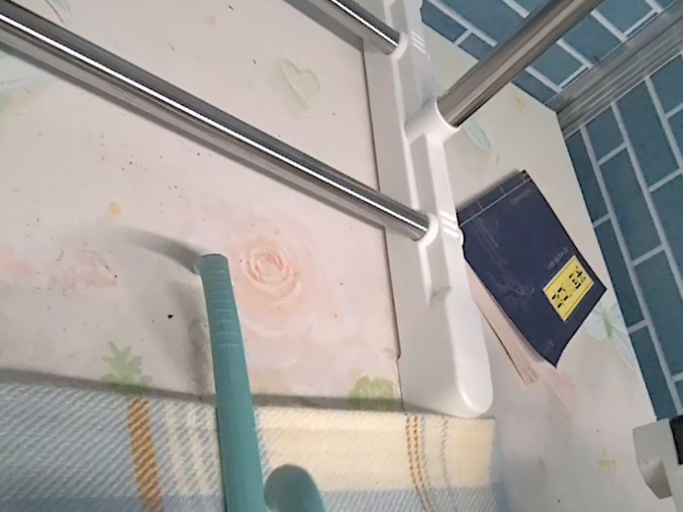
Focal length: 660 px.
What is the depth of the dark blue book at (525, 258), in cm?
52.9
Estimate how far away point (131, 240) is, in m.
0.313
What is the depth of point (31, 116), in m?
0.303
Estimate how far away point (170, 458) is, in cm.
26.5
